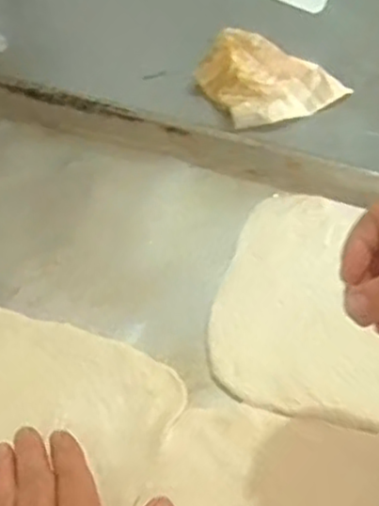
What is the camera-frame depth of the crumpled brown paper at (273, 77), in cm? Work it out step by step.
Edges: (222, 29), (350, 95)
Physical size parallel to the image plane: about 14.5 cm
Size in the image = sqrt((350 - 222)^2 + (95 - 29)^2) = 144 px
Focal length: about 720 px
Distance from the camera = focal length * physical size / size in the image = 720 * 14.5 / 144 = 72.5 cm
